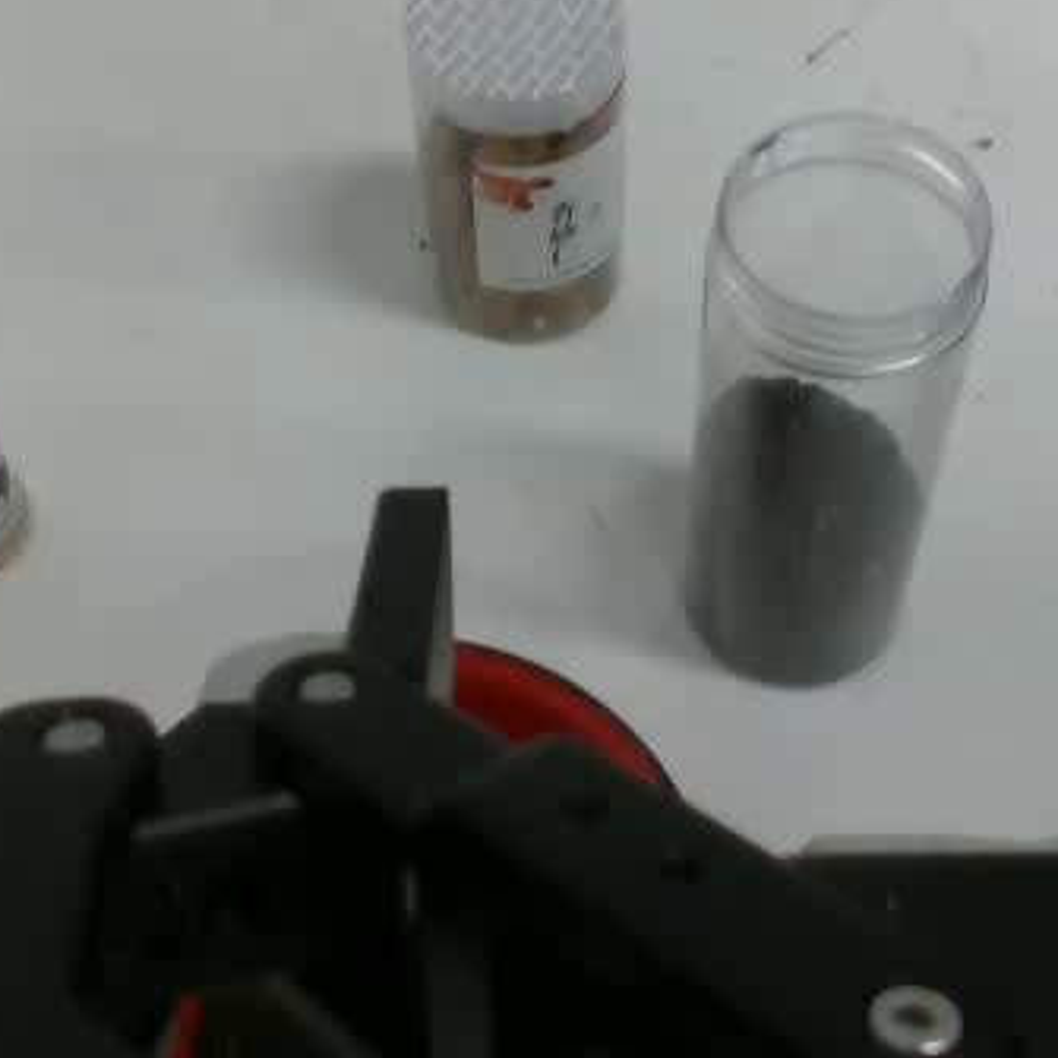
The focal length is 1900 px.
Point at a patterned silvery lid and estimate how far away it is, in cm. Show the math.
Location: (513, 26)
Edge pixels: (408, 37), (623, 37)
Span in pixels = 623 − 408 = 215 px
Physical span ≈ 6.0 cm
Depth = focal length × physical span ÷ span in pixels = 1900 × 6.0 ÷ 215 = 53.0 cm
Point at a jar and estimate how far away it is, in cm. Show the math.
Location: (851, 241)
Edge pixels: (703, 371), (950, 426)
Span in pixels = √((950 − 703)² + (426 − 371)²) = 253 px
Physical span ≈ 6.1 cm
Depth = focal length × physical span ÷ span in pixels = 1900 × 6.1 ÷ 253 = 45.8 cm
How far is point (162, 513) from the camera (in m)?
0.585
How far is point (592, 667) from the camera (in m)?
0.554
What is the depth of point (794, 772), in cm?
53.4
